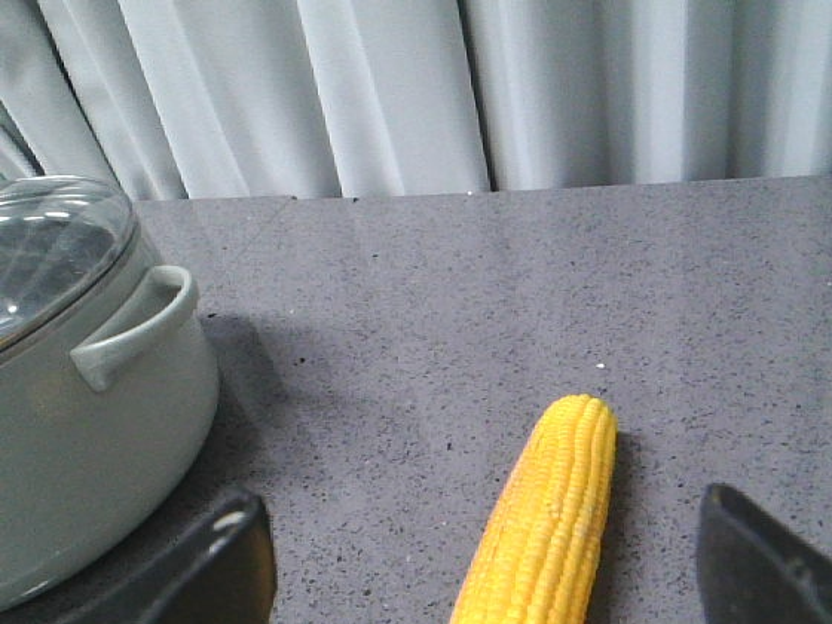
Input: Could you tell me the side and height adjustment to line the gripper up with the corn at (516, 623)? Give it in cm. Reply in plain English.
Output: The end effector points straight at the corn at (516, 623) after shifting 1.4 cm right and 11.9 cm down.
Input: In this picture, how far from the camera is the corn at (516, 623)? Give it in cm. Reply in plain English.
Output: The camera sees the corn at (516, 623) at a depth of 26.7 cm.
